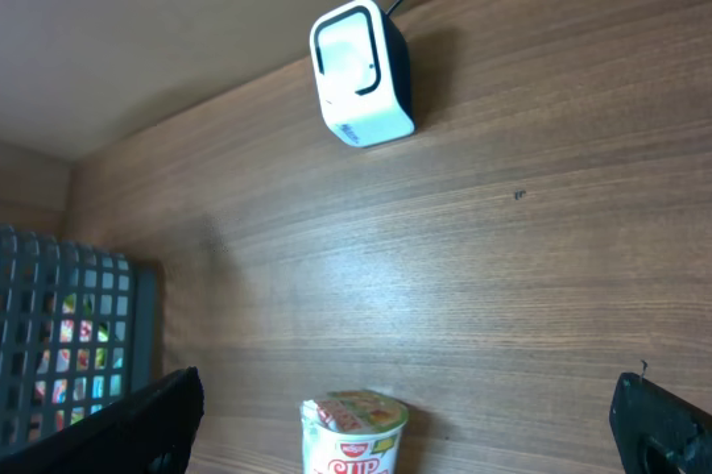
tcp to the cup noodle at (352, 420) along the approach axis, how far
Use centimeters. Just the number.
20
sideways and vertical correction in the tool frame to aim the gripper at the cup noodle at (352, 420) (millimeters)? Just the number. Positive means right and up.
-47, -226
